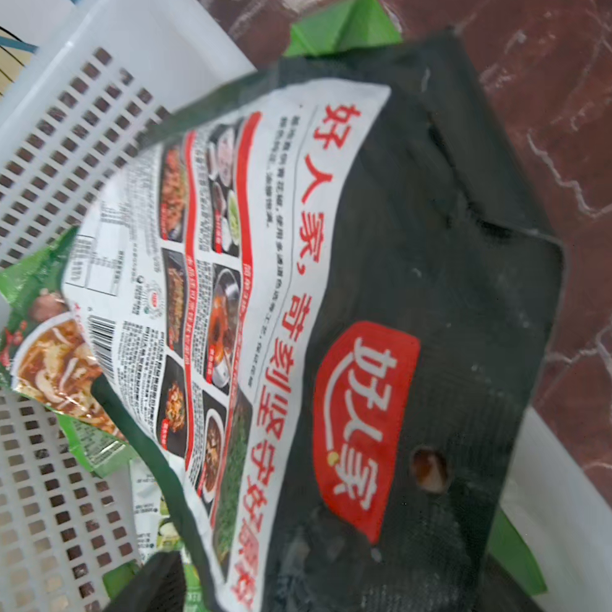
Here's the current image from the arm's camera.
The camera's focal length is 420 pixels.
One statement says the large dark condiment packet at <436, 137> is right of the image centre; another says it is left. Which should be accepted, the first or the second?
Answer: The first.
Suppose the right side of the image were blacked out. Would the large dark condiment packet at <436, 137> be hidden?
Answer: Yes.
Is the pixel column number of the white perforated basket at <20, 526> lower than that of the image's centre column?
Answer: Yes.
